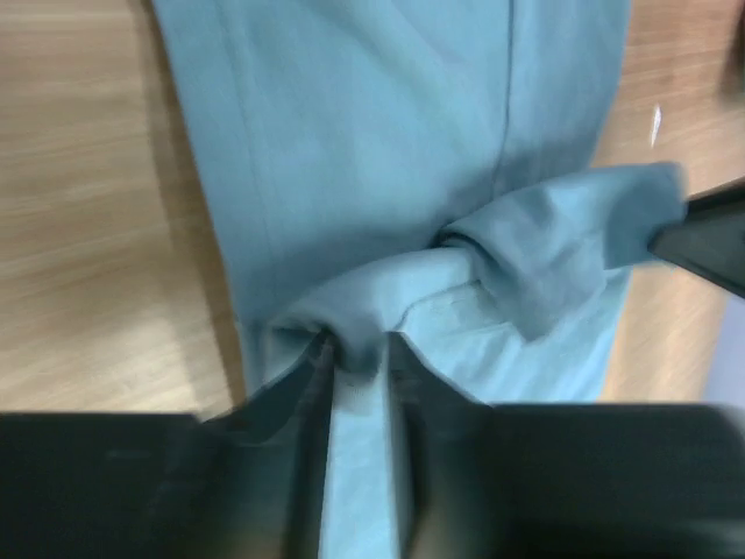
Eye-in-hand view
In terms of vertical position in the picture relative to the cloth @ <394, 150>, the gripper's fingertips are further down.
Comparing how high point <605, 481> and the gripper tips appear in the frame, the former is lower.
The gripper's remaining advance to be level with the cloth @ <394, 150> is 0.080m.
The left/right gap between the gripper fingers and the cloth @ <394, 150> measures 0.012m right.
